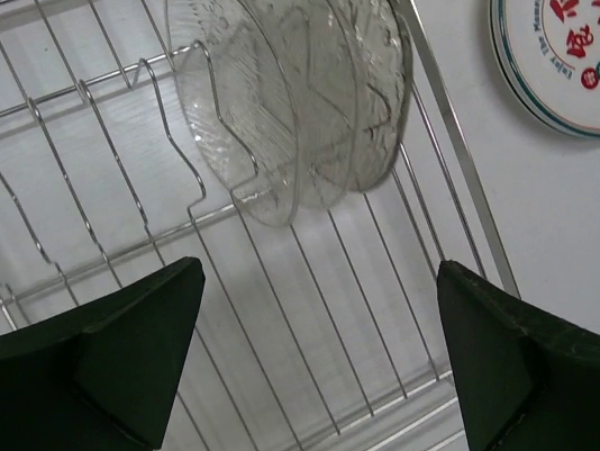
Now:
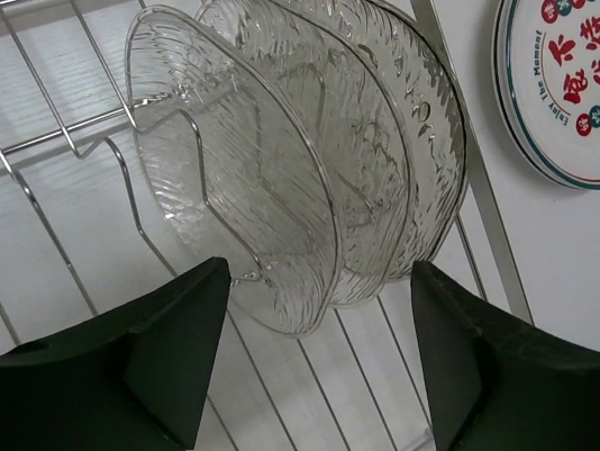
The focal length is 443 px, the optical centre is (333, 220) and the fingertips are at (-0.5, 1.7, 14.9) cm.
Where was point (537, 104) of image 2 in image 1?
[537, 57]
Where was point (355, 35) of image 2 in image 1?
out of view
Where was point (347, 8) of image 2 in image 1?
out of view
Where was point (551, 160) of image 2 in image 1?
[552, 111]
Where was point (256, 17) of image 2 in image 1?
out of view
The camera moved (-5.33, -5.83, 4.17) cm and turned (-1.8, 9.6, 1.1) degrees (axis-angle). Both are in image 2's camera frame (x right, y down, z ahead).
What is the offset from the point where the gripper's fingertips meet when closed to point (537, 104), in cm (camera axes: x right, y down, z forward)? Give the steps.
Match in image 1: (537, 57)
Lens distortion: small
Corrected for the turn = (537, 57) rotated by (1.8, -9.6, -1.1) degrees = (451, 48)
Shift in x = 451 - 537 = -86 px
Pixels from centre = 451 - 333 = 118 px
Depth = (focal length * move right - pixels from centre * move ahead) / shift = (443 * (-5.33) - 118 * 4.17) / (-86) = (-2361.19 - 492.06) / (-86) = -2853.25 / (-86) = 33.2 cm
Right of the camera ≈ 15.4 cm
Down from the camera ≈ -8.8 cm
From the fingertips = (right, down, depth) - fingertips = (15.4, -8.8, 33.2) - (-0.5, 1.7, 14.9) = (15.9, -10.5, 18.3) cm
Between the fingers? no
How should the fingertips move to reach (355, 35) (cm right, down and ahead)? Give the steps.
Match in image 1: out of view, so can't triangulate
Depth by eye ≈ 15.6 cm
Right of the camera = (x - centre x) * depth / focal length = (355 - 333) * 15.6 / 443 = 0.8 cm
Down from the camera = (y - centre y) * depth / focal length = (35 - 220) * 15.6 / 443 = -6.5 cm
From the fingertips = (right, down, depth) - fingertips = (0.8, -6.5, 15.6) - (-0.5, 1.7, 14.9) = (1.3, -8.2, 0.7) cm
Between the fingers? no
